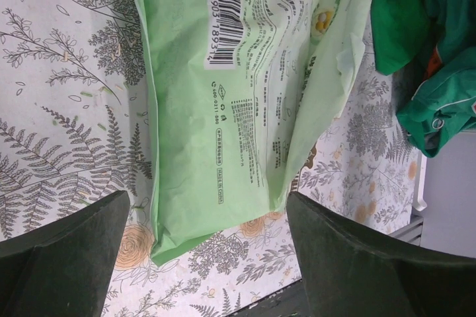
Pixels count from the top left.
my fingertips and the printed green bag at (x=228, y=126): how far apart in centimeters? A rough figure will do. Say it as you would aloud.
ten centimetres
